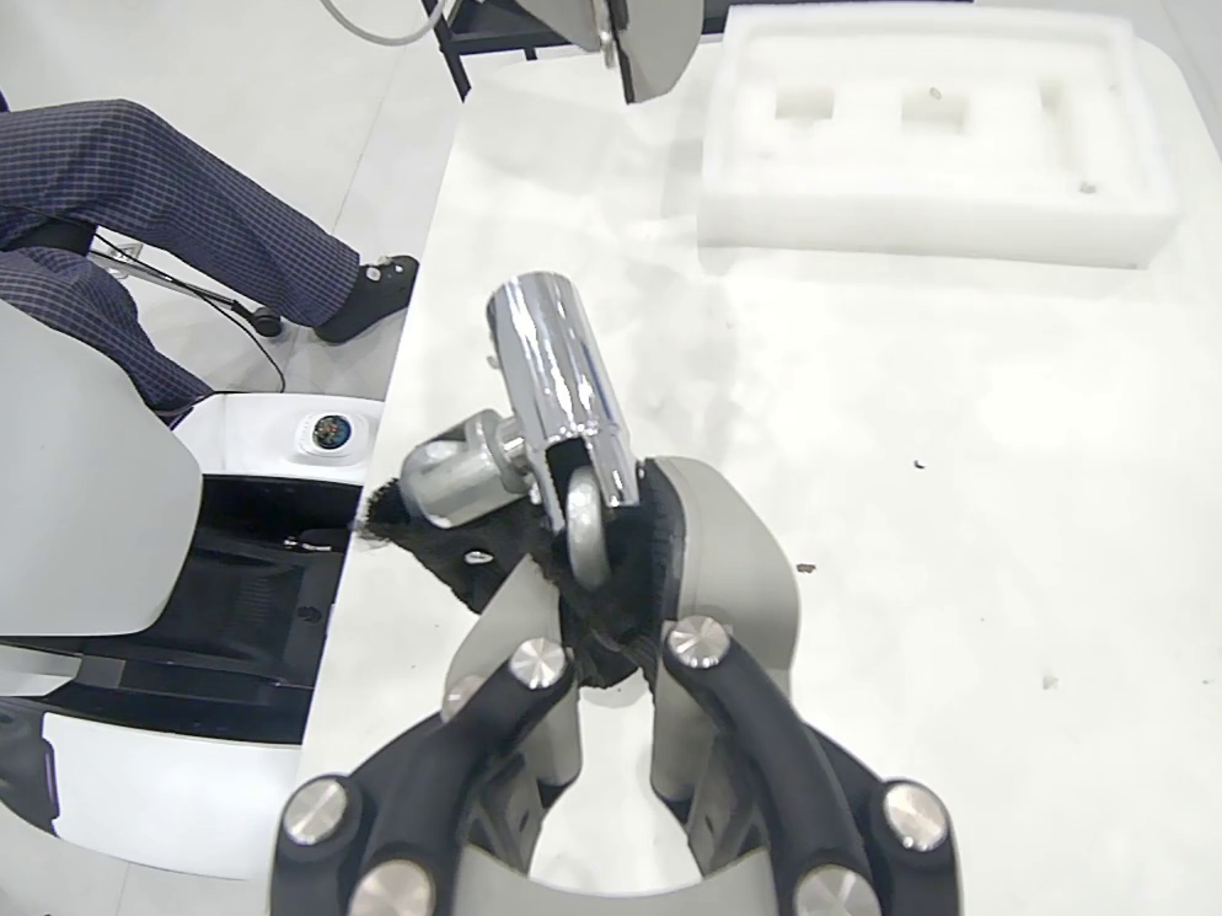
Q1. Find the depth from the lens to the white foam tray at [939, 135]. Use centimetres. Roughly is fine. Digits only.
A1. 38

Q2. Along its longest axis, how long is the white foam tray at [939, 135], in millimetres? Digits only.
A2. 310

